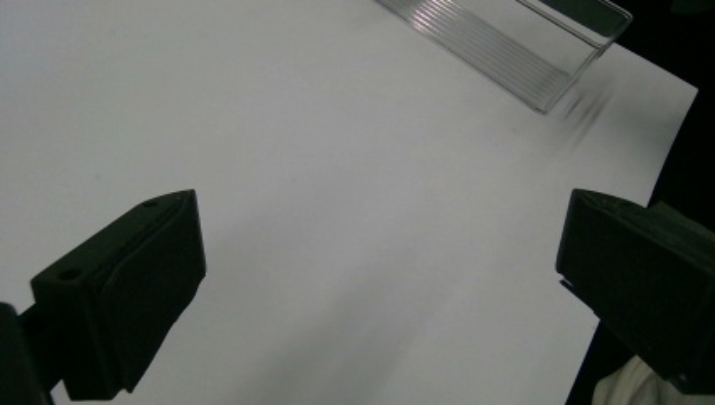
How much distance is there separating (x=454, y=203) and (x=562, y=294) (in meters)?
0.09

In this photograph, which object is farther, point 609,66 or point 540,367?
point 609,66

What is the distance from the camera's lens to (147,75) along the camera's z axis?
0.26 m

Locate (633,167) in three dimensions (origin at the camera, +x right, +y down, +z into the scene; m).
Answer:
(0.252, -0.031, 0.328)

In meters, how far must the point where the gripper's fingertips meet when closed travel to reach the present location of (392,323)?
0.10

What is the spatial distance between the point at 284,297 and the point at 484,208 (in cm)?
15.3

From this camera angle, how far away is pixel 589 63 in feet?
0.99

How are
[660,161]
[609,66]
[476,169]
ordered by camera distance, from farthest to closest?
[609,66]
[660,161]
[476,169]

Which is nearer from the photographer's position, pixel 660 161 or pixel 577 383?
pixel 577 383

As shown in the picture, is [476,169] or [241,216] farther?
[476,169]

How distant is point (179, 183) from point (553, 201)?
0.27m

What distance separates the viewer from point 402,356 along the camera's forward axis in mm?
188

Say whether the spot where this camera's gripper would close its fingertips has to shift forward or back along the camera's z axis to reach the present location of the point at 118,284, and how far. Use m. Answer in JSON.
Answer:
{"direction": "back", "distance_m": 0.051}

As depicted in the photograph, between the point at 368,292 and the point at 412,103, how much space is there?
6.86 inches

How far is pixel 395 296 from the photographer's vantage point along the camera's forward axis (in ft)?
0.68

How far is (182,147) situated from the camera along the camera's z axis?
0.23m

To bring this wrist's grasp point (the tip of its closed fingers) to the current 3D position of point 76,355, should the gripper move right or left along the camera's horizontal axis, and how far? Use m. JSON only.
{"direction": "left", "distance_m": 0.056}

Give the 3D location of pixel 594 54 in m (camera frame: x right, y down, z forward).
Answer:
(0.194, -0.119, 0.294)

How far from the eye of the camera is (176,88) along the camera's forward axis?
0.845 ft

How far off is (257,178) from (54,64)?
0.530 feet

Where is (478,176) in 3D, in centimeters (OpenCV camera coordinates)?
(9.3, -1.9, 27.6)

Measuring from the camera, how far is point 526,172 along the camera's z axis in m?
0.29

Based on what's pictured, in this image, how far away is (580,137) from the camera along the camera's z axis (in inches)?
13.26

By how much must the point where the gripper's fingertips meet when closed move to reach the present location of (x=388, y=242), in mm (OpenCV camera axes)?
(10, 18, 113)

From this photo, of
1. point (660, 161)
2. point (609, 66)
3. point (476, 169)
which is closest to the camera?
point (476, 169)

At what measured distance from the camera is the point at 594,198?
83 mm

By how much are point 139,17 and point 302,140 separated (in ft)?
0.58
